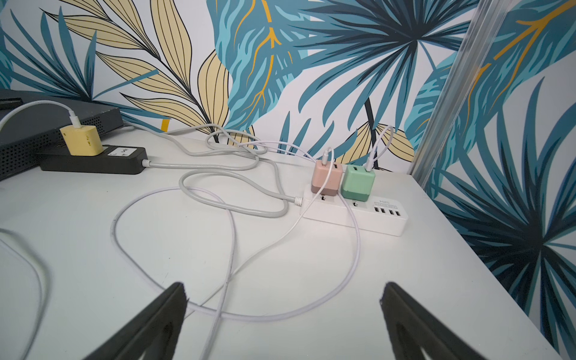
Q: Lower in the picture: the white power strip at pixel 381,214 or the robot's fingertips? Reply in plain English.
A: In the picture, the robot's fingertips appear lower than the white power strip at pixel 381,214.
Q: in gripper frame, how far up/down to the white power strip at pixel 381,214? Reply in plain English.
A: Shift 3.6 inches down.
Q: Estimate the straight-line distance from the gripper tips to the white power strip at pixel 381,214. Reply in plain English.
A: Approximately 10.0 inches.
